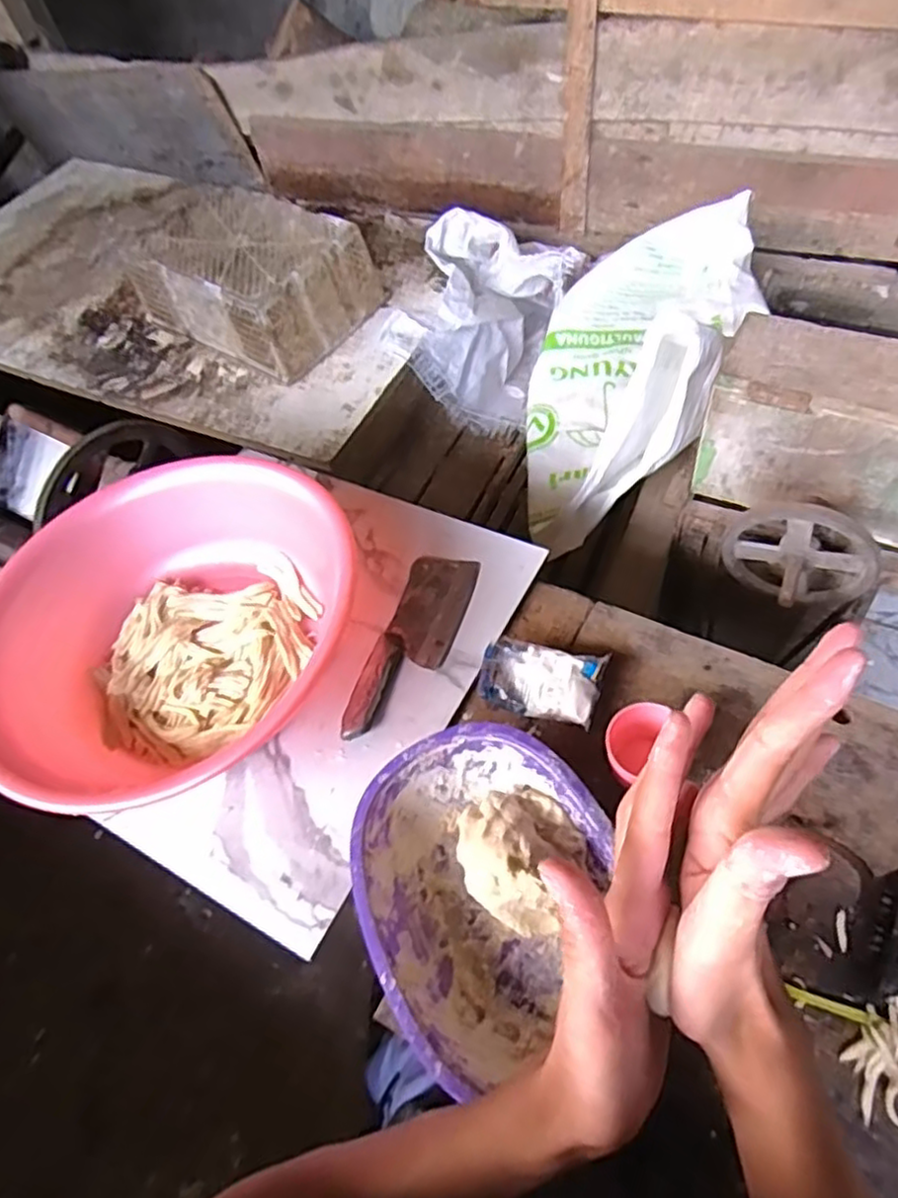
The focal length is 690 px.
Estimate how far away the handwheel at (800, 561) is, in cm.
94.3
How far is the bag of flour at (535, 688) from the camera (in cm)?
72.7
